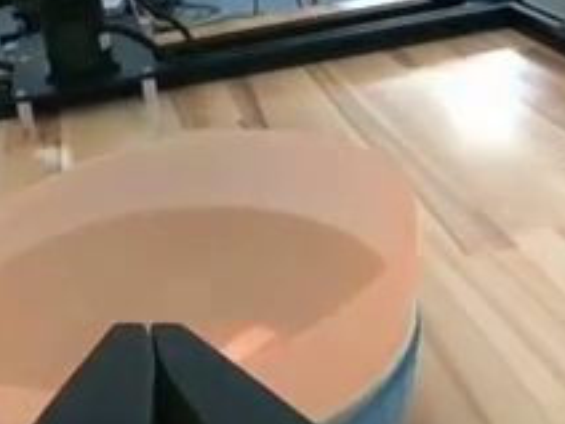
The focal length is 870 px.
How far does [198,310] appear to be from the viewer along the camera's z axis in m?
0.344

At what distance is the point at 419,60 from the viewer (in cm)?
75.8

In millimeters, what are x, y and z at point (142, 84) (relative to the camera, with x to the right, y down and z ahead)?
(-120, -109, 728)

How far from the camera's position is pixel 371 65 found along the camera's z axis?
75.6 centimetres

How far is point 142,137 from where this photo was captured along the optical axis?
0.652 m

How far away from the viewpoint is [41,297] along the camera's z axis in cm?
33.1

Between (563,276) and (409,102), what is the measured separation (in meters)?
0.250

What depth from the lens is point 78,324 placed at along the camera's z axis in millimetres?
333

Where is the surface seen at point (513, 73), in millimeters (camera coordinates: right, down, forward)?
(165, -104, 703)

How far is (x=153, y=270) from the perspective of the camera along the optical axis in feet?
1.146

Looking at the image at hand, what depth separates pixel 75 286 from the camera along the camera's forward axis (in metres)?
0.340

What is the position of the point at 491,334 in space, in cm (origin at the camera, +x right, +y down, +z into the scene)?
(8.8, 5.4, 41.1)

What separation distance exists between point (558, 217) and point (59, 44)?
414 millimetres

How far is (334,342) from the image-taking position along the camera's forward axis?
0.255m
